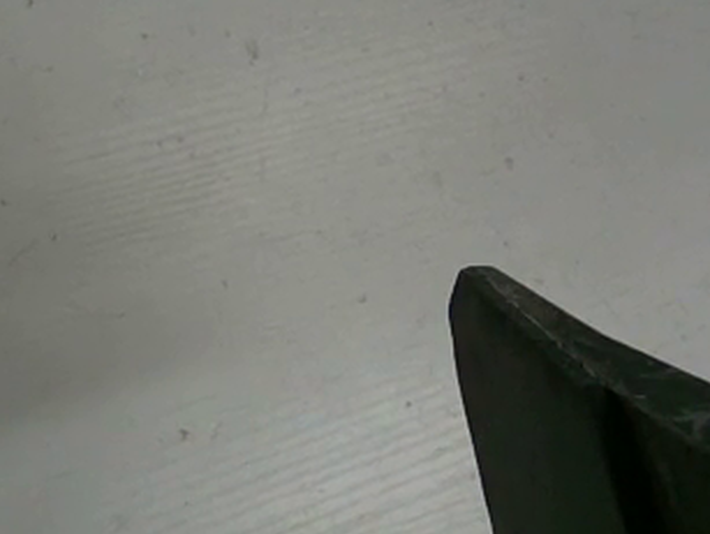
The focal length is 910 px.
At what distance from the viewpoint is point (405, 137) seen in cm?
28.9

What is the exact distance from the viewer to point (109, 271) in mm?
265

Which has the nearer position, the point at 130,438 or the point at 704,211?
the point at 130,438

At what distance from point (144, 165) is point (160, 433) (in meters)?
0.080

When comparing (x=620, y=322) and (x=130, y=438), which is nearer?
(x=130, y=438)

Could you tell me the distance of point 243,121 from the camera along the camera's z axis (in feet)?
0.906

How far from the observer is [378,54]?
0.287 m

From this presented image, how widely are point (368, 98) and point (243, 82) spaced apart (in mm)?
40

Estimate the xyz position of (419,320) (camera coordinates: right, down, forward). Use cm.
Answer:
(1.9, 1.6, 28.9)

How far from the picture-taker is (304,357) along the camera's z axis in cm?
28.0

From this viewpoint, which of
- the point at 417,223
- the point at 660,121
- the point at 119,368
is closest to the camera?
the point at 119,368

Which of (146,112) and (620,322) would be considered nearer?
(146,112)

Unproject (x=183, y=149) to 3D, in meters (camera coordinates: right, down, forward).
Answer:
(-0.052, -0.036, 0.271)

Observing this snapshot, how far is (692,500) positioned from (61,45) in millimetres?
233

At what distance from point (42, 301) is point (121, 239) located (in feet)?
0.096

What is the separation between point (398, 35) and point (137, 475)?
157 mm

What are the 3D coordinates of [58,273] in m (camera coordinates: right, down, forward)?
(-0.087, 0.002, 0.261)

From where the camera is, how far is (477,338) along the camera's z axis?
14.0 centimetres

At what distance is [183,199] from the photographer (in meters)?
0.271

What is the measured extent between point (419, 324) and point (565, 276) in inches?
2.00

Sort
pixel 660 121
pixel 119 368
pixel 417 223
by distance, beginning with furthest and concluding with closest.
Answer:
pixel 660 121 → pixel 417 223 → pixel 119 368

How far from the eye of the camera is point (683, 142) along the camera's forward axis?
313 mm

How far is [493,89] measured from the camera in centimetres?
29.7
